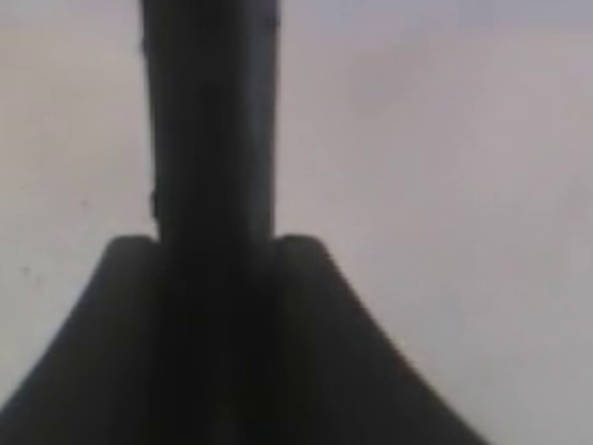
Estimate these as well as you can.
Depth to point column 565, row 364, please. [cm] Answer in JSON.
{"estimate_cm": 17.8}
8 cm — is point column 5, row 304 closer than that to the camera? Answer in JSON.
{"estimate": false}
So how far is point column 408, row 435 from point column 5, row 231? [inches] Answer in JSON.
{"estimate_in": 3.1}
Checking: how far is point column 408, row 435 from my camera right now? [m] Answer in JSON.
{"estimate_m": 0.083}
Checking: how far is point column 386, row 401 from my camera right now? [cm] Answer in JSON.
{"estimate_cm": 8.8}
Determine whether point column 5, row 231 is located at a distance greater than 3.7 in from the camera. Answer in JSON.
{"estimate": true}
